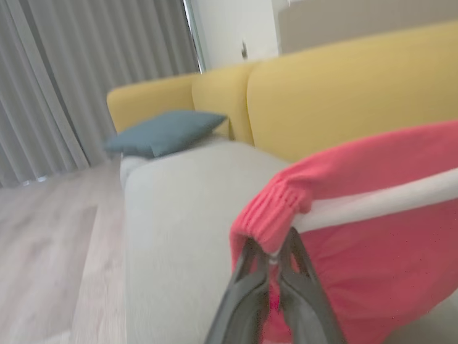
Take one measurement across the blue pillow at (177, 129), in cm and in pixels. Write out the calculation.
Physical size: about 61.3 cm
Endpoints: (108, 151), (224, 115)
Apparent size = sqrt((224 - 108)^2 + (151 - 115)^2) = 121 px
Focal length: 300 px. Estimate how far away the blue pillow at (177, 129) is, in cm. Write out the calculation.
Distance = focal length * physical size / apparent size = 300 * 61.3 / 121 = 152.0 cm
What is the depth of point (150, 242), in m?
0.644
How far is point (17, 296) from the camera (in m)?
1.157
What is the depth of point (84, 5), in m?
2.683
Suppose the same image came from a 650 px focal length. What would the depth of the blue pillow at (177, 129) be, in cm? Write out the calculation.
Distance = focal length * physical size / apparent size = 650 * 61.3 / 121 = 329.3 cm
